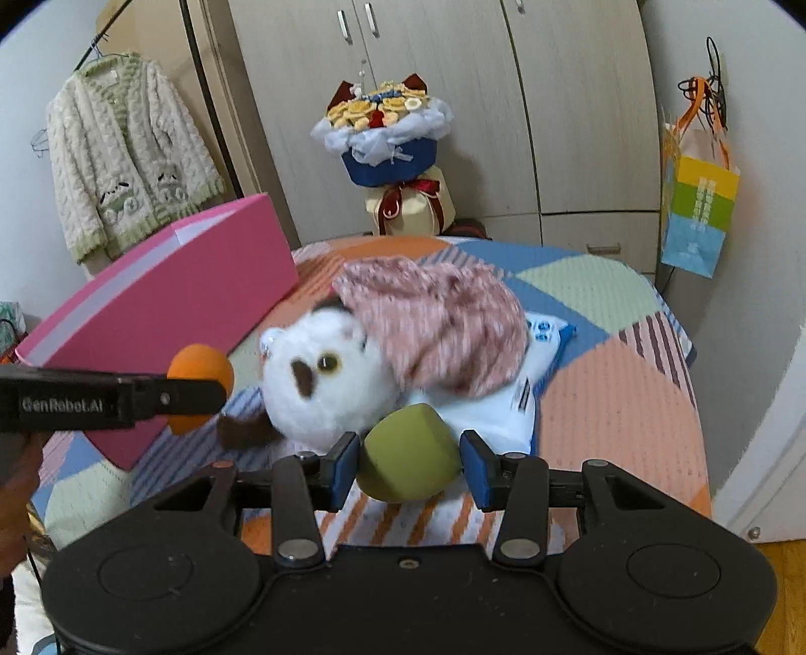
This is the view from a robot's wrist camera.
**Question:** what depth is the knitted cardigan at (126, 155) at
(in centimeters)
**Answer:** about 74.4 cm

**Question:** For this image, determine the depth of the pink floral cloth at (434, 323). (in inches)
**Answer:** about 6.7 in

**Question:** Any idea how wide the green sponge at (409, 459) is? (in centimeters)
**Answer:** about 4.0 cm

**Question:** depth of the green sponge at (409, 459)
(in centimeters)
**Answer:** about 12.7 cm

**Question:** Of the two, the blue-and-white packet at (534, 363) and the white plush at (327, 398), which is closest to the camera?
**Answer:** the white plush

